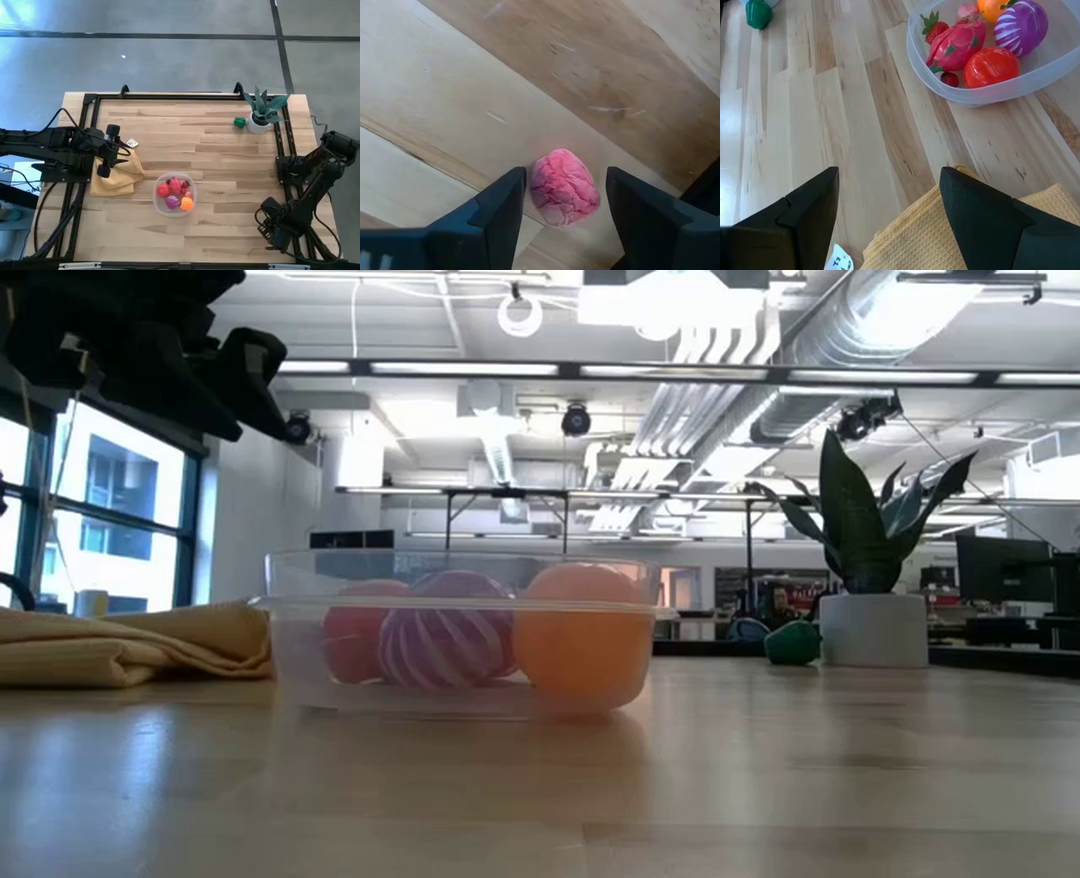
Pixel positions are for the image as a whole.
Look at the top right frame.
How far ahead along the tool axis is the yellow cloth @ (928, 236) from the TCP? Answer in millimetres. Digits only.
71
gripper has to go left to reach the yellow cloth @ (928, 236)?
No
